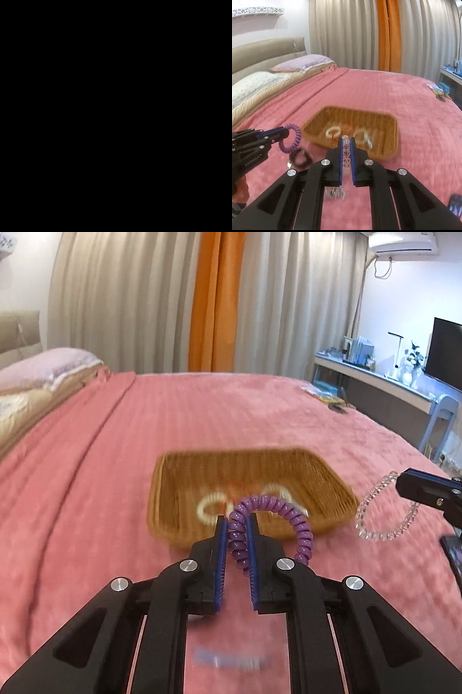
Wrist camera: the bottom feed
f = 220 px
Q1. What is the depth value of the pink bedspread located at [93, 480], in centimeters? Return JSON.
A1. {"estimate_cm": 36.7}

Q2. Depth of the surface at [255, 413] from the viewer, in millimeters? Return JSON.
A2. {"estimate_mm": 730}

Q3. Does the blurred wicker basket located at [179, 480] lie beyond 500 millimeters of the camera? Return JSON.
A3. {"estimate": false}

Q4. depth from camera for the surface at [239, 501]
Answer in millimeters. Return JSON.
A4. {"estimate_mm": 356}

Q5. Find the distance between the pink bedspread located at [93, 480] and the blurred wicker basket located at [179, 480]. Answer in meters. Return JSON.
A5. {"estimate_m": 0.177}

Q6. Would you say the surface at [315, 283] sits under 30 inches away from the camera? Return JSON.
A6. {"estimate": false}

